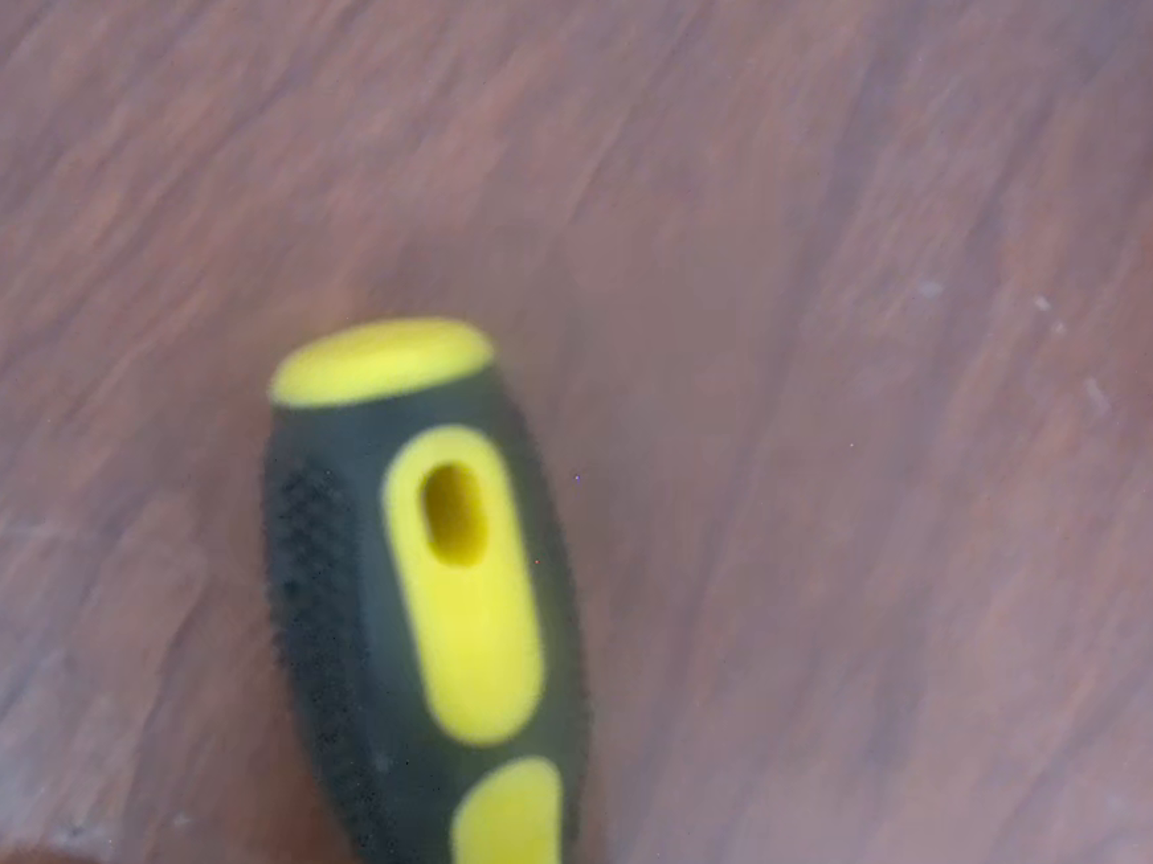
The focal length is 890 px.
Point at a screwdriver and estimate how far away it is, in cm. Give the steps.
Location: (422, 600)
Edges: (329, 799), (586, 743)
Size in pixels = sqrt((586 - 329)^2 + (799 - 743)^2) = 263 px
Physical size ≈ 2.2 cm
Depth = focal length * physical size / size in pixels = 890 * 2.2 / 263 = 7.4 cm
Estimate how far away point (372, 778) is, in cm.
7.1
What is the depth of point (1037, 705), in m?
0.11
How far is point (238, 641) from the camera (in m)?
0.09
